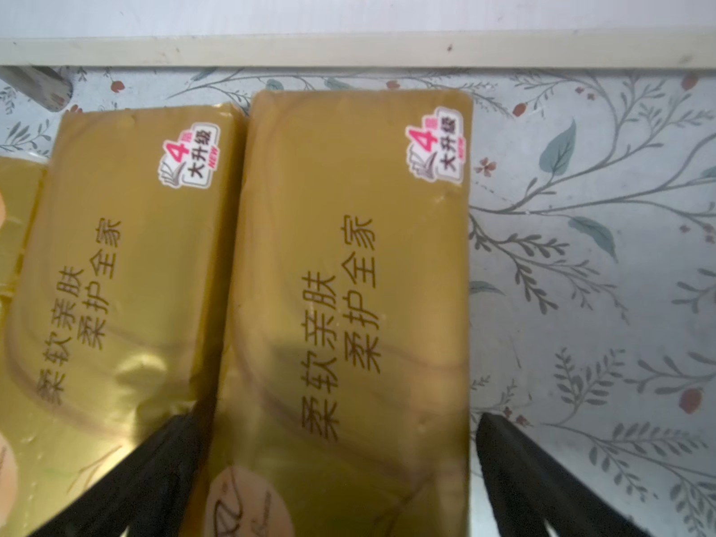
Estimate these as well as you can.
(1) Assume the gold tissue pack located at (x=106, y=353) stays where it is. Does the gripper need to move right to align with it? True or false?
Solution: false
(2) If the robot picked up the gold tissue pack, would it need to carry it left or right to reach the sticker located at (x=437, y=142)?
Solution: right
(3) Measured from the gold tissue pack, is the sticker up or down in the camera frame?
Solution: up
